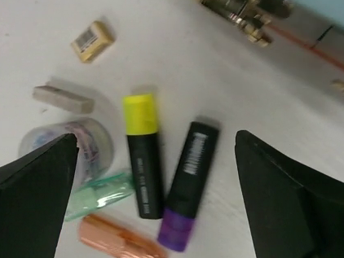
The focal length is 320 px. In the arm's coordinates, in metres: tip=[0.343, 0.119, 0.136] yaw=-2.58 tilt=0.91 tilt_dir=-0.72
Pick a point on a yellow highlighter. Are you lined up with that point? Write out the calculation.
Yellow highlighter: pixel (142, 169)
Going straight down, the gripper lands at: (211, 119)
Error right in the picture ≈ -0.056 m
Error up in the picture ≈ -0.042 m
Picture right, in the arm's axes = (cos(yaw), sin(yaw)) = (cos(-2.58), sin(-2.58)) = (-0.846, -0.533)
Picture up, in the arm's axes = (-sin(yaw), cos(yaw)) = (0.533, -0.846)
Move = error right × picture right + error up × picture up = -0.056 × (-0.846, -0.533) + (-0.042) × (0.533, -0.846) = (0.025, 0.065) m
New position = tip + move = (0.343, 0.119) + (0.025, 0.065) = (0.368, 0.184) m
Length of the move = √(0.025² + 0.065²) = 0.070 m
Lined up (within 0.02 m)? 0.070 ≥ 0.02, so no
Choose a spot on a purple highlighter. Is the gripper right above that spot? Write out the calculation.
Purple highlighter: pixel (186, 180)
Going straight down, the gripper lands at: (211, 119)
Error right in the picture ≈ -0.018 m
Error up in the picture ≈ -0.048 m
Picture right, in the arm's axes = (cos(yaw), sin(yaw)) = (cos(-2.58), sin(-2.58)) = (-0.846, -0.533)
Picture up, in the arm's axes = (-sin(yaw), cos(yaw)) = (0.533, -0.846)
Move = error right × picture right + error up × picture up = -0.018 × (-0.846, -0.533) + (-0.048) × (0.533, -0.846) = (-0.010, 0.050) m
New position = tip + move = (0.343, 0.119) + (-0.010, 0.050) = (0.333, 0.169) m
Length of the move = √((-0.010)² + 0.050²) = 0.051 m
Lined up (within 0.02 m)? 0.051 ≥ 0.02, so no
